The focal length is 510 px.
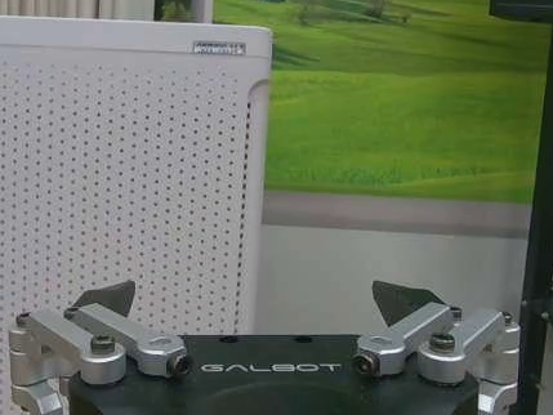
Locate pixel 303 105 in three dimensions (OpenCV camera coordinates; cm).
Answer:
(6.3, -24.2, 119.4)

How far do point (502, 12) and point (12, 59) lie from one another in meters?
0.82

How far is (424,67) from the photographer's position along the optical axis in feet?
3.89

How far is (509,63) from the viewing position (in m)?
1.19

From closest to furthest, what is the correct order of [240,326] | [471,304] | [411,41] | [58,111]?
[58,111], [240,326], [411,41], [471,304]

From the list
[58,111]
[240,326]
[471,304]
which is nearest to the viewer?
[58,111]

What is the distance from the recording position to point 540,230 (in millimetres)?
1119

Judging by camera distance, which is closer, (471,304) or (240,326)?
(240,326)

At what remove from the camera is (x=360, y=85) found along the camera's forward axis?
1.19 metres

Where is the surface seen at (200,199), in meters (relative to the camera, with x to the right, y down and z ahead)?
(-0.106, -0.012, 0.702)

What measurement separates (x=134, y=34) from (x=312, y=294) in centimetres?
80.7

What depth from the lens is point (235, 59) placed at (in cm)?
67.3

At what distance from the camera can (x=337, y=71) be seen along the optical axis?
3.882 ft

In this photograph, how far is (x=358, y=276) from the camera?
1.27 meters

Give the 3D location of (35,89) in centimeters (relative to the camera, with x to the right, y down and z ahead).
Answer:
(-33.5, -16.4, 66.8)

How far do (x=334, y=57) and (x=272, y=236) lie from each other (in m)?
0.45

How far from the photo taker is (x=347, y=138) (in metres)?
1.21

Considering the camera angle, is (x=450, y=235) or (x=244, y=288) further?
(x=450, y=235)

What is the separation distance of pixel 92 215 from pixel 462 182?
0.88 m

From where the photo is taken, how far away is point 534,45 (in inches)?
46.66

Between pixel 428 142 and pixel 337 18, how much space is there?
359mm

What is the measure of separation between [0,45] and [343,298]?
0.94 metres
